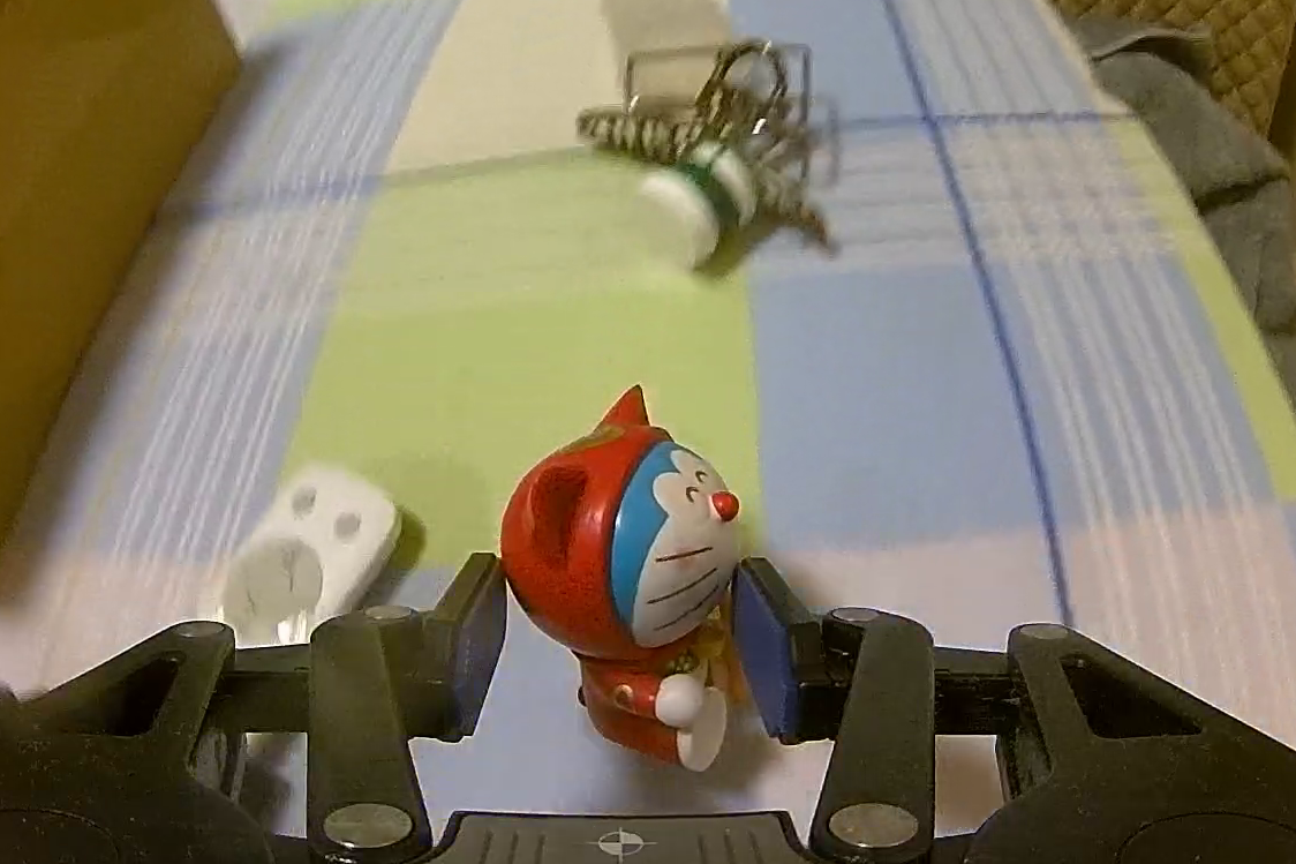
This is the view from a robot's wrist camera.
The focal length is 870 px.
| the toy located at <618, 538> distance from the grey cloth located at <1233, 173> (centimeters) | 64.7 |
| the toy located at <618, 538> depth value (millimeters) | 125 |
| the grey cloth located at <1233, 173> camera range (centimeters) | 52.9 |
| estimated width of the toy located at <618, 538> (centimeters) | 3.2 |
